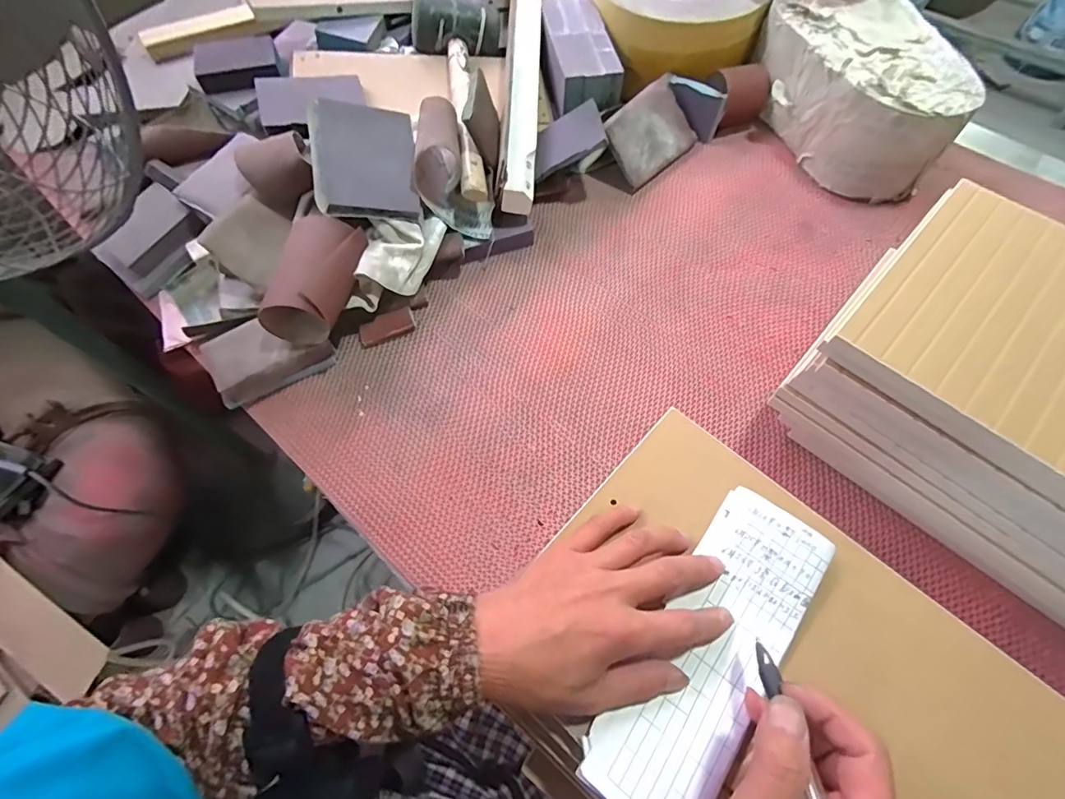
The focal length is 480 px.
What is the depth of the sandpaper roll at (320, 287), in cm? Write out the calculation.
Edge pixels: (338, 218), (290, 342)
Real size ≈ 13.6 cm
Size in pixels = √((338 - 290)² + (342 - 218)²) = 133 px
Depth = focal length × real size / size in pixels = 480 × 13.6 / 133 = 49.1 cm
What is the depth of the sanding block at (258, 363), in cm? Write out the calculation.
Edge pixels: (216, 389), (327, 340)
Real size ≈ 13.2 cm
Size in pixels = √((327 - 216)² + (389 - 340)²) = 121 px
Depth = focal length × real size / size in pixels = 480 × 13.2 / 121 = 52.4 cm
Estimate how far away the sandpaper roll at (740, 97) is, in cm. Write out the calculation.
Edge pixels: (707, 83), (767, 70)
Real size ≈ 8.4 cm
Size in pixels = √((767 - 707)² + (83 - 70)²) = 61 px
Depth = focal length × real size / size in pixels = 480 × 8.4 / 61 = 66.1 cm
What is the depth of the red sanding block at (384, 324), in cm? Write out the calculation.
Edge pixels: (359, 339), (413, 316)
Real size ≈ 6.8 cm
Size in pixels = √((413 - 359)² + (339 - 316)²) = 59 px
Depth = focal length × real size / size in pixels = 480 × 6.8 / 59 = 55.3 cm
